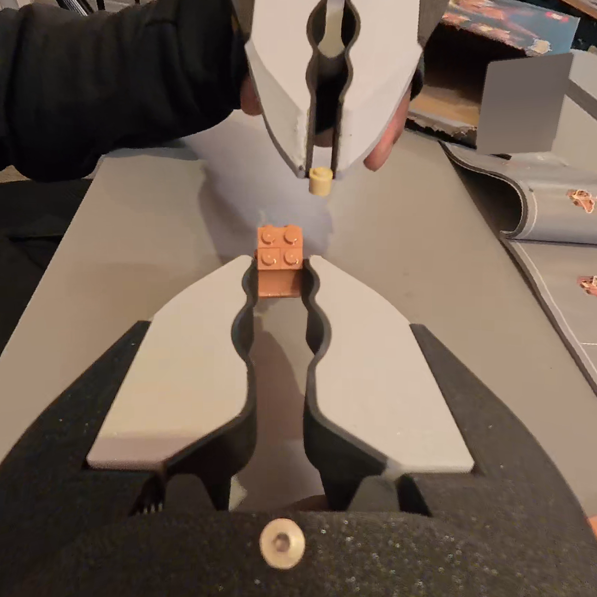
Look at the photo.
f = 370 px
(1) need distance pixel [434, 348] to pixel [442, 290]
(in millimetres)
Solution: Roughly 179 mm in a straight line.
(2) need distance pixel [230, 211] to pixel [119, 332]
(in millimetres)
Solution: Roughly 121 mm in a straight line.
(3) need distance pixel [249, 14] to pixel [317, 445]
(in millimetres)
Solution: Roughly 152 mm in a straight line.
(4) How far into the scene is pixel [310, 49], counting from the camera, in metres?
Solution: It's 0.132 m away.
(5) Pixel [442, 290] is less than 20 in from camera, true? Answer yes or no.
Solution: yes
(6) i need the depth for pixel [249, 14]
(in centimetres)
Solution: 13.7 cm or so.
